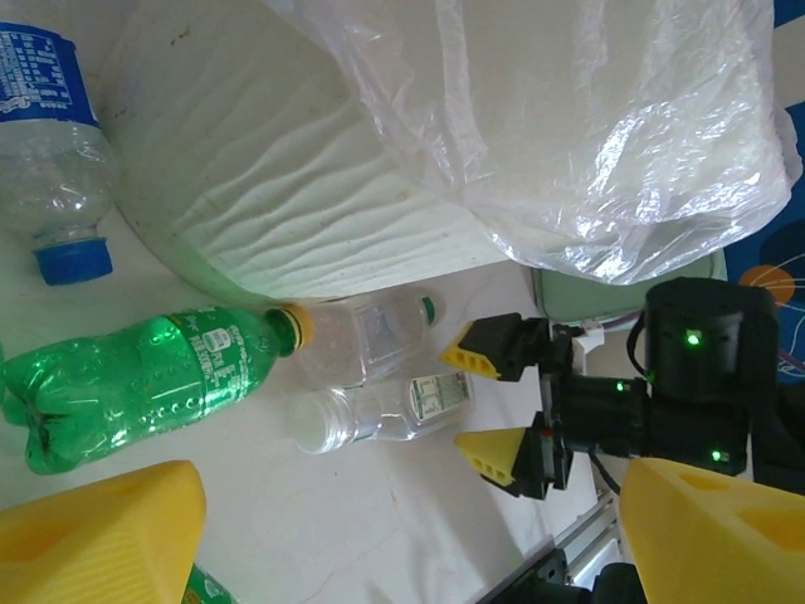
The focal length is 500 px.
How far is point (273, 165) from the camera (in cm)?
20.5
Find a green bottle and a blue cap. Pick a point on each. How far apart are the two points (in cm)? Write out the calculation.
Green bottle: at (91, 397), depth ≈ 21.0 cm
Blue cap: at (77, 261), depth ≈ 23.7 cm
Offset across the image ≈ 6.5 cm
Depth offset = 23.7 − 21.0 = 2.7 cm
Straight-line distance = √(offset across the image² + depth offset²) = √(6.5² + 2.7²) = 7.0 cm
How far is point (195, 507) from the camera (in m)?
0.092
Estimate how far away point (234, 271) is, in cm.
28.2
